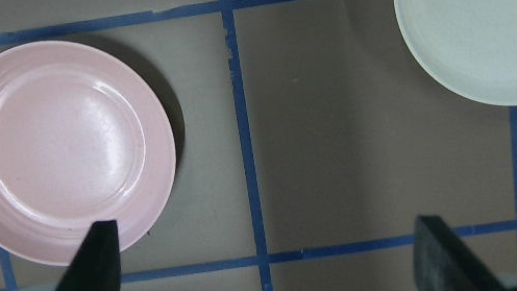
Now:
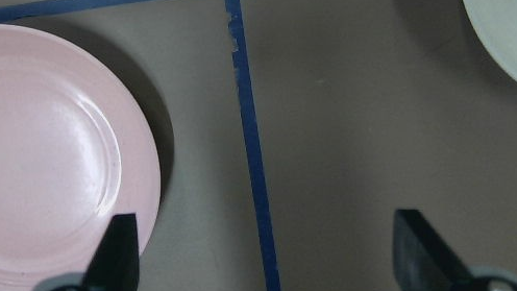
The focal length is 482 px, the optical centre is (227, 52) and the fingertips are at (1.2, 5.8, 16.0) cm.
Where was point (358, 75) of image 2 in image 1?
[323, 75]
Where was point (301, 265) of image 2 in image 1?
[281, 221]
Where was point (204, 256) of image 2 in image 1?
[207, 214]
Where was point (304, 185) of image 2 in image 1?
[284, 159]
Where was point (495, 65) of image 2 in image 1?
[420, 67]
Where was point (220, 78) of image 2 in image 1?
[219, 79]
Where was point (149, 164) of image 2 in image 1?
[166, 145]
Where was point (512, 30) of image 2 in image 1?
[436, 41]
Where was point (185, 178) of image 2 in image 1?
[193, 155]
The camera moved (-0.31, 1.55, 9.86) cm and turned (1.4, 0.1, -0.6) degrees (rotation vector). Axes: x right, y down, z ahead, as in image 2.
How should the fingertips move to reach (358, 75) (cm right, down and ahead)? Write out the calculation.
In image 1: (323, 75)
Lens distortion: small
With the camera's turn undone = (323, 75) rotated by (-1.4, -0.1, 0.6) degrees = (322, 88)
Disparity in x = 322 - 358 = -36 px
Pixels from centre = 322 - 227 = 95 px
Depth = (focal length · move right - pixels from centre · move ahead) / disparity = (482 · (-0.31) - 95 · 9.86) / (-36) = (-149.42 - 936.7) / (-36) = -1086.12 / (-36) = 30.2 cm
Right of the camera = (x - centre x) · depth / focal length = (358 - 227) · 30.2 / 482 = 8.2 cm
Down from the camera = (y - centre y) · depth / focal length = (75 - 52) · 30.2 / 482 = 1.4 cm
From the fingertips = (right, down, depth) - fingertips = (8.2, 1.4, 30.2) - (1.2, 5.8, 16.0) = (7.0, -4.4, 14.2) cm
Would closing now pinch that exact spot? no
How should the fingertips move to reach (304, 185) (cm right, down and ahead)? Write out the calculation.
In image 1: (284, 159)
Lens distortion: small
With the camera's turn undone = (284, 159) rotated by (-1.4, -0.1, 0.6) degrees = (282, 172)
Disparity in x = 282 - 304 = -22 px
Pixels from centre = 282 - 227 = 55 px
Depth = (focal length · move right - pixels from centre · move ahead) / disparity = (482 · (-0.31) - 55 · 9.86) / (-22) = (-149.42 - 542.3) / (-22) = -691.72 / (-22) = 31.4 cm
Right of the camera = (x - centre x) · depth / focal length = (304 - 227) · 31.4 / 482 = 5.0 cm
Down from the camera = (y - centre y) · depth / focal length = (185 - 52) · 31.4 / 482 = 8.7 cm
From the fingertips = (right, down, depth) - fingertips = (5.0, 8.7, 31.4) - (1.2, 5.8, 16.0) = (3.8, 2.9, 15.4) cm
Would closing now pinch that exact spot? no
